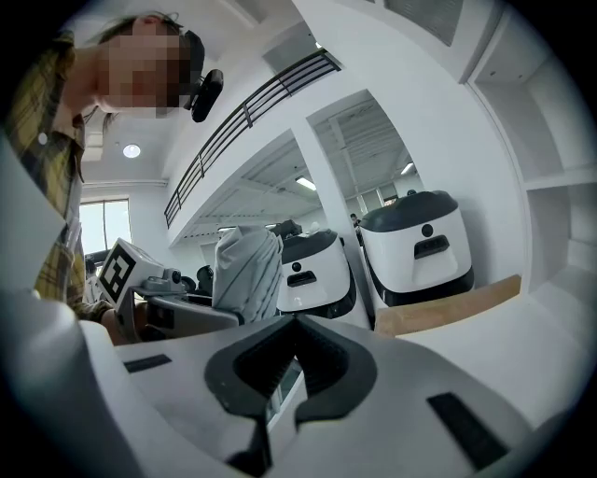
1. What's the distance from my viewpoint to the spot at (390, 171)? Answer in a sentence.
It's 4.27 meters away.
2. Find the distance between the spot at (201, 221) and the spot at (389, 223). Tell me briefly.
Approximately 4.01 meters.
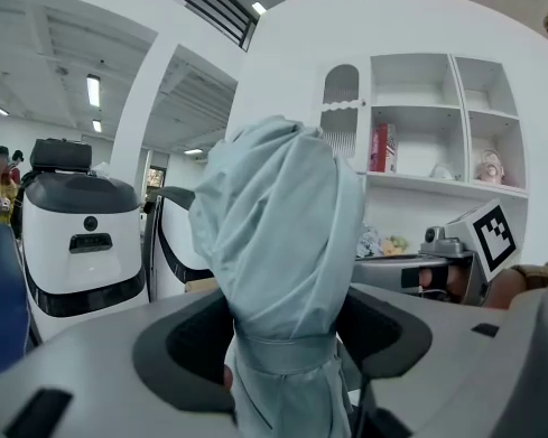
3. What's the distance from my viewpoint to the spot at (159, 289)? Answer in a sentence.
It's 0.84 meters away.
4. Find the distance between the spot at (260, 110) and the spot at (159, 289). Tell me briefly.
Approximately 1.54 meters.
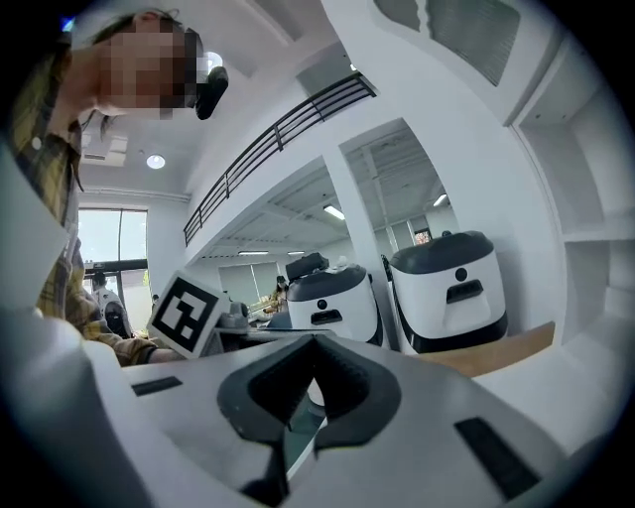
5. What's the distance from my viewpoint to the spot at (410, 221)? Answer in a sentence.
It's 5.76 meters away.
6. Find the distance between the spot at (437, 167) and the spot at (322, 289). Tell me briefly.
Approximately 1.41 meters.
